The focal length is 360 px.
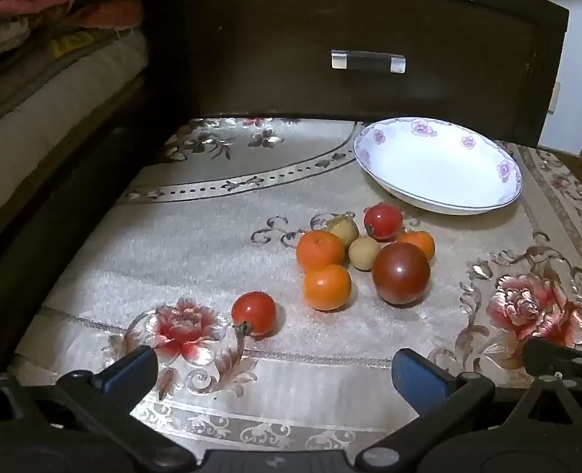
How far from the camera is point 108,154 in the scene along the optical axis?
1.111 ft

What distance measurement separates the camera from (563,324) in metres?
0.21

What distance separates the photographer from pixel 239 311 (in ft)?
0.70

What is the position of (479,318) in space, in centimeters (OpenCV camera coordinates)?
(13.6, 5.6, 22.7)

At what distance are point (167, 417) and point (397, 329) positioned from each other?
0.510 feet

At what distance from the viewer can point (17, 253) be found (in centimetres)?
21.4

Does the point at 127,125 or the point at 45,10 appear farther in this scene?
the point at 127,125

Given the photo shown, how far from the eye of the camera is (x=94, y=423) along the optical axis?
63 millimetres

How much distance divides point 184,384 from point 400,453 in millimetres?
167

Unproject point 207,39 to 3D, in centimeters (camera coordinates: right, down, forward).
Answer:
(-10.0, -25.0, 39.2)

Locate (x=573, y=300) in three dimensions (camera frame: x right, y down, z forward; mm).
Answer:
(240, 47, 229)

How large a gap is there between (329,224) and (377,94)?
0.24 metres

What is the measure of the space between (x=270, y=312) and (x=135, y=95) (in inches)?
13.56

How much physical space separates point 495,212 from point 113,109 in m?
0.42

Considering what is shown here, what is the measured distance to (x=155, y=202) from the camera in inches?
13.14

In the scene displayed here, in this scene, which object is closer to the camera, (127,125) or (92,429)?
(92,429)

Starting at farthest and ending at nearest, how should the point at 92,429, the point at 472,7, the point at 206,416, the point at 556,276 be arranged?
the point at 472,7 → the point at 556,276 → the point at 206,416 → the point at 92,429

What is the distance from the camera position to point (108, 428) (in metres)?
0.06

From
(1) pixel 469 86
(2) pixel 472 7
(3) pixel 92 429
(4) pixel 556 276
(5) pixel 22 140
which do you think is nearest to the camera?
(3) pixel 92 429

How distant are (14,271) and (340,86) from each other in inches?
15.87

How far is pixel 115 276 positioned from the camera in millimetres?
258

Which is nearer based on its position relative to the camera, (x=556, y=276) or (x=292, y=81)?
(x=556, y=276)

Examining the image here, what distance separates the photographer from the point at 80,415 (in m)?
0.07
